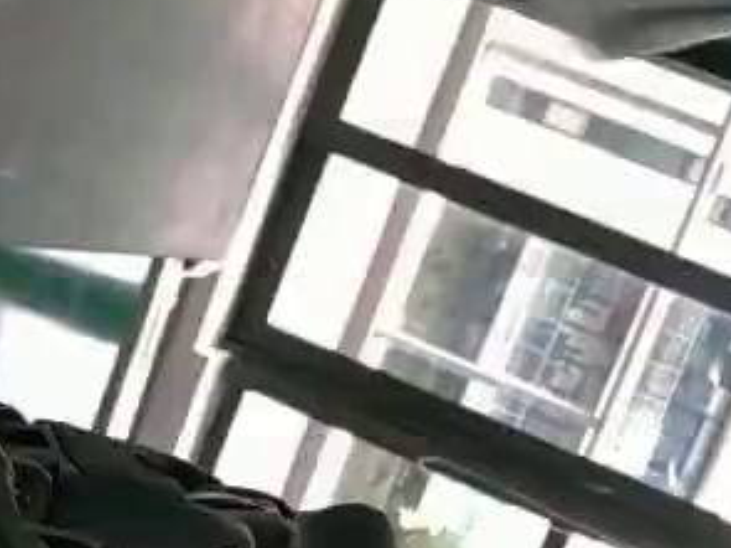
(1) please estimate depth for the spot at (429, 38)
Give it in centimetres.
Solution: About 298.4 centimetres from the camera.
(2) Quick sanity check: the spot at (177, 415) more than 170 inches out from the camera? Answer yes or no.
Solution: no
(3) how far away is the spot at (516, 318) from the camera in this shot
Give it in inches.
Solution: I'd estimate 116.5 inches.
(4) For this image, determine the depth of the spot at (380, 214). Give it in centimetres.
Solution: The camera is 303.6 centimetres from the spot at (380, 214).
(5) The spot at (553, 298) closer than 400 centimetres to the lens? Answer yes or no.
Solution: yes
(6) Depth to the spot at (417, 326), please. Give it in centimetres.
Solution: That's 304.2 centimetres.
